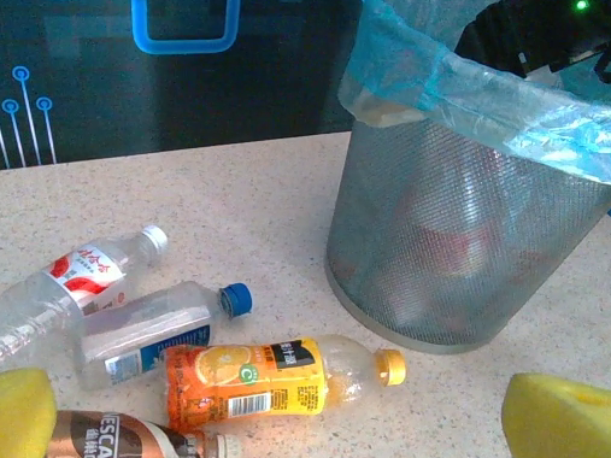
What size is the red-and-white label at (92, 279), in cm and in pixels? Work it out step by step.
True size ≈ 6.0 cm
Edge pixels: (69, 254), (114, 304)
Size in the image = √((114 − 69)² + (304 − 254)²) = 67 px
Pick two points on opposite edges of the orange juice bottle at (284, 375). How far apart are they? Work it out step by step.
True size ≈ 5.6 cm
Edge pixels: (281, 342), (289, 414)
Size in the image = √((289 − 281)² + (414 − 342)²) = 72 px
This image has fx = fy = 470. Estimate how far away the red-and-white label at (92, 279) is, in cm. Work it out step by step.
Distance = focal length × true size ÷ size in the image = 470 × 6.0 ÷ 67 = 42.1 cm
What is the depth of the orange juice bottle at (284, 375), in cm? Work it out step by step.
Distance = focal length × true size ÷ size in the image = 470 × 5.6 ÷ 72 = 36.6 cm
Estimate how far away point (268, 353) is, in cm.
37.5
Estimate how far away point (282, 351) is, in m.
0.378
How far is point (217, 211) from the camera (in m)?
0.588
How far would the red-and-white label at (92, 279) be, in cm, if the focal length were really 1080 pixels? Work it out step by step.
Distance = focal length × true size ÷ size in the image = 1080 × 6.0 ÷ 67 = 96.7 cm
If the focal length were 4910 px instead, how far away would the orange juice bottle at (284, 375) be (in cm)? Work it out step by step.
Distance = focal length × true size ÷ size in the image = 4910 × 5.6 ÷ 72 = 381.9 cm
